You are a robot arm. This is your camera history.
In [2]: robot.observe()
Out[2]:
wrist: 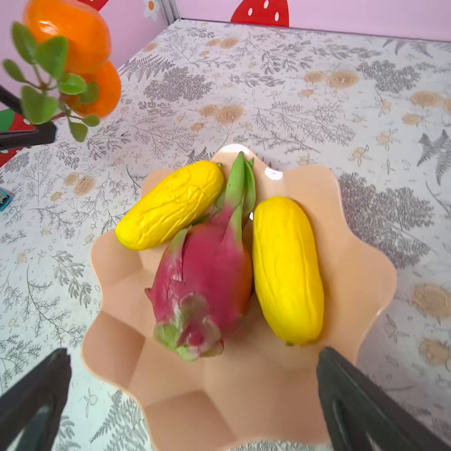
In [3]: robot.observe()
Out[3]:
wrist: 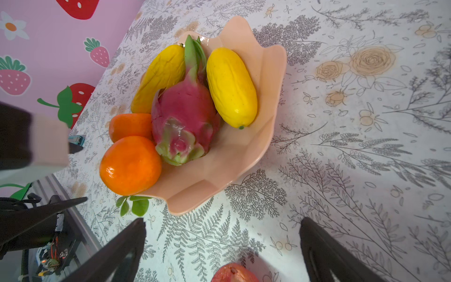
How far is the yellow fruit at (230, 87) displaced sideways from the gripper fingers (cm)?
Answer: right by 1.1 centimetres
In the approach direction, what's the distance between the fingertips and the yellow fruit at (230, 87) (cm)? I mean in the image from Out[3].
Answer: 11.6 centimetres
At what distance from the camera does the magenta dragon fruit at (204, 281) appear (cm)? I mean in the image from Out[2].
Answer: 18.8 centimetres
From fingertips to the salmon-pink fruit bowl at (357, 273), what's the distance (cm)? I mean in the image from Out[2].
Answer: 16.0 centimetres
